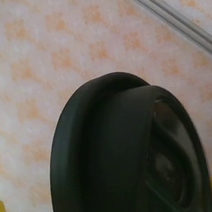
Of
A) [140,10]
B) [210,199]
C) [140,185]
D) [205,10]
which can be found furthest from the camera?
[140,10]

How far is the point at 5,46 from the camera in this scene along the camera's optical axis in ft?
2.348

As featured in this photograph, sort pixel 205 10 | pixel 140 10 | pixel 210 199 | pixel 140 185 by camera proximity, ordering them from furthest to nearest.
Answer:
1. pixel 140 10
2. pixel 205 10
3. pixel 210 199
4. pixel 140 185

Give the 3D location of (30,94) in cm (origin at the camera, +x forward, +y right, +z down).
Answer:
(71.4, -17.1, -2.7)

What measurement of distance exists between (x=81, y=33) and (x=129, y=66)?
0.144 meters

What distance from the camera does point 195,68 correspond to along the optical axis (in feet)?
2.674

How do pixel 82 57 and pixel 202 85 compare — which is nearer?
pixel 82 57

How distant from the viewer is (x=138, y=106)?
0.099 m

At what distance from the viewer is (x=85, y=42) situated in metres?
0.757

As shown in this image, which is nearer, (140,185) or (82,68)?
(140,185)

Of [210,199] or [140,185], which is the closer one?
[140,185]

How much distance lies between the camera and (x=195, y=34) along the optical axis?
80.3 cm

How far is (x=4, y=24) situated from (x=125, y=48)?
0.292m

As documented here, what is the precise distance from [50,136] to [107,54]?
0.243 meters

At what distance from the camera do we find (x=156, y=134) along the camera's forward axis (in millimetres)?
111

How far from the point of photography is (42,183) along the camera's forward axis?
69.5 centimetres

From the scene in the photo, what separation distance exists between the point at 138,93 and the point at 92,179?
0.111ft

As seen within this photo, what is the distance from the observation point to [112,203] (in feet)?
0.288

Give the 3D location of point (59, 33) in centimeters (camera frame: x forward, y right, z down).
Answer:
(74.6, -11.0, -17.6)

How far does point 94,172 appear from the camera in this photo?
0.092 metres

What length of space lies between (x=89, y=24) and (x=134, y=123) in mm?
704

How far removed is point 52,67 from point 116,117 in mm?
654

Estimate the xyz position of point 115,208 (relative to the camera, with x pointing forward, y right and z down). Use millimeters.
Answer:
(87, 3, 29)
